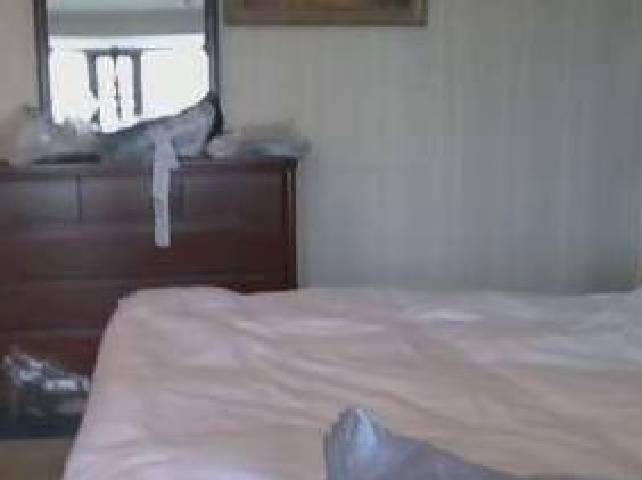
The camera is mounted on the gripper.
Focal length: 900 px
1. What distance is the point at x=226, y=101 from the camera at in feet?
12.0 ft
2. How far back from the lens is the point at x=417, y=201 in feet?
12.6 ft
3. Checking: how far is the point at x=226, y=101 from the point at x=417, y=201 in feet?
2.9 ft
4. Which is at less depth: the point at x=388, y=378 or the point at x=554, y=71?
the point at x=388, y=378
5. How far is the point at x=219, y=224 beyond the point at x=470, y=478 as seen from the camera in feet?
8.6 ft
6. Camera distance of the point at x=606, y=342 in feet?
4.4 ft
7. Please compute the straight-line distance between the point at x=606, y=342 and the point at x=554, y=71. [feet]
9.0 ft
